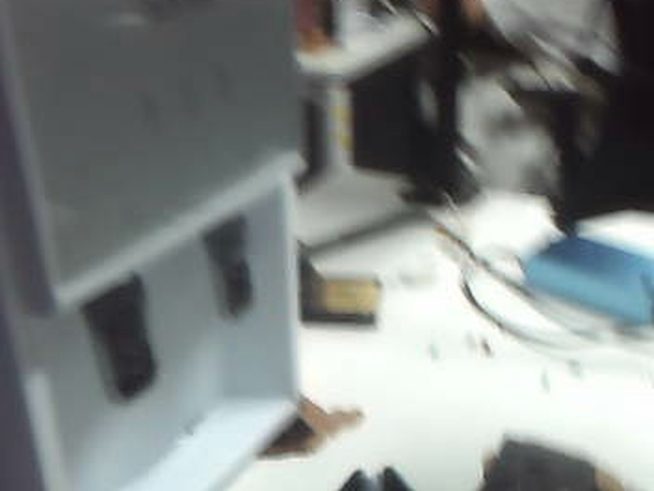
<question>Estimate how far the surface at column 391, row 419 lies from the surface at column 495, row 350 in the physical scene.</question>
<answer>14.5 cm.</answer>
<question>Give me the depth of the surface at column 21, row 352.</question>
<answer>40.1 cm.</answer>
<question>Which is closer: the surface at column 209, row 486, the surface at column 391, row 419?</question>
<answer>The surface at column 209, row 486.</answer>
